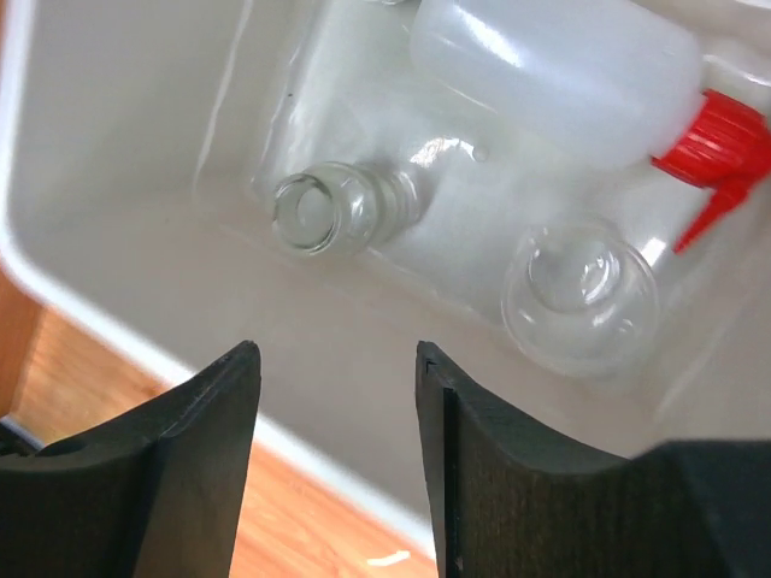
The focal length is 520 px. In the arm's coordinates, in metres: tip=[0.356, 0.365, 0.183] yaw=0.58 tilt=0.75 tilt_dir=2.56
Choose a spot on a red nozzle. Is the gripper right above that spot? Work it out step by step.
Red nozzle: at (722, 157)
Where the gripper would land: (441, 274)
Offset right in the picture ~ 0.116 m
Offset up in the picture ~ 0.060 m
Picture right, in the arm's axes = (cos(yaw), sin(yaw)) = (cos(0.58), sin(0.58)) = (0.836, 0.548)
Picture up, in the arm's axes = (-sin(yaw), cos(yaw)) = (-0.548, 0.836)
Move = offset right * picture right + offset up * picture up = 0.116 * (0.836, 0.548) + 0.060 * (-0.548, 0.836) = (0.064, 0.114) m
Target = tip + move = (0.356, 0.365) + (0.064, 0.114) = (0.420, 0.479) m
Length of the move = sqrt(0.064**2 + 0.114**2) = 0.131 m
Lined up (within 0.02 m)? 0.131 >= 0.02, so no
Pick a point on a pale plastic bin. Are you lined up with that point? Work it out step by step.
Pale plastic bin: at (151, 87)
Where the gripper would land: (441, 274)
Offset right in the picture ~ -0.111 m
Offset up in the picture ~ 0.090 m
Picture right, in the arm's axes = (cos(yaw), sin(yaw)) = (cos(0.58), sin(0.58)) = (0.836, 0.548)
Picture up, in the arm's axes = (-sin(yaw), cos(yaw)) = (-0.548, 0.836)
Move = offset right * picture right + offset up * picture up = -0.111 * (0.836, 0.548) + 0.090 * (-0.548, 0.836) = (-0.142, 0.014) m
Target = tip + move = (0.356, 0.365) + (-0.142, 0.014) = (0.214, 0.379) m
Length of the move = sqrt((-0.142)**2 + 0.014**2) = 0.143 m
Lined up (within 0.02 m)? 0.143 >= 0.02, so no
